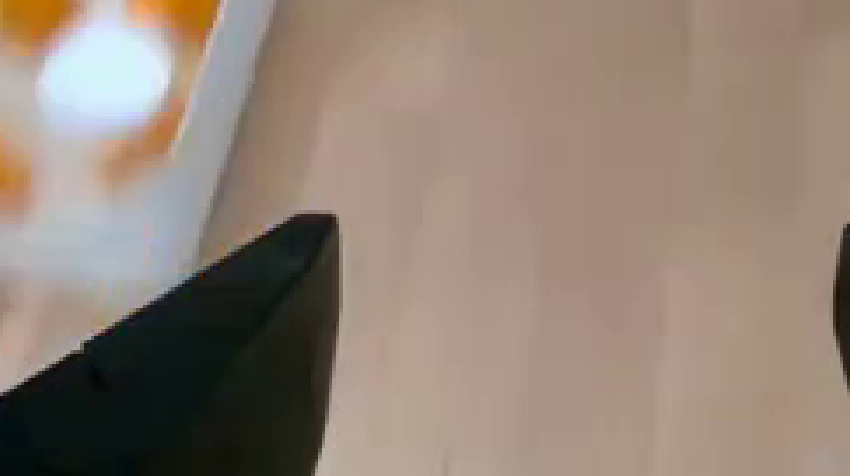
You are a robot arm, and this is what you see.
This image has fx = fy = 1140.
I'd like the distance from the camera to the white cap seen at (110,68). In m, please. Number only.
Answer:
0.38
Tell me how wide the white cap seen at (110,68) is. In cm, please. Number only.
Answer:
5
